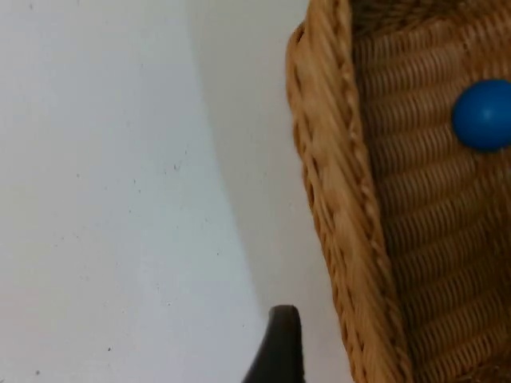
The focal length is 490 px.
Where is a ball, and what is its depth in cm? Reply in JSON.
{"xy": [485, 115], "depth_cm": 31.6}
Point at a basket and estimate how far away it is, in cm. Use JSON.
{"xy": [335, 199], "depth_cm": 24.2}
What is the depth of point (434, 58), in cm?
32.9
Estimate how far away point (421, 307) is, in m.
0.308
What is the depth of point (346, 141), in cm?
22.7
